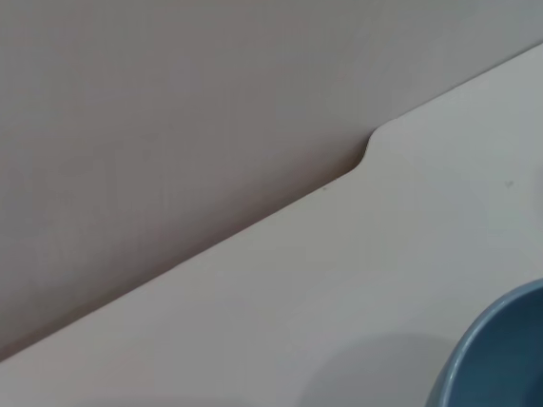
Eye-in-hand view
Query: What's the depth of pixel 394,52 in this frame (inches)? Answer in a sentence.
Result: The camera is separated from pixel 394,52 by 16.1 inches.
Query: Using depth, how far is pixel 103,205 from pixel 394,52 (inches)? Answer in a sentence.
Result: The direct distance between pixel 103,205 and pixel 394,52 works out to 9.0 inches.
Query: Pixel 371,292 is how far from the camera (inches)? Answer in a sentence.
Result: The camera sees pixel 371,292 at a depth of 13.9 inches.
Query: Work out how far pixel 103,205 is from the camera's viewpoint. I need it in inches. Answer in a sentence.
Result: The z-distance from the camera to pixel 103,205 is 12.5 inches.
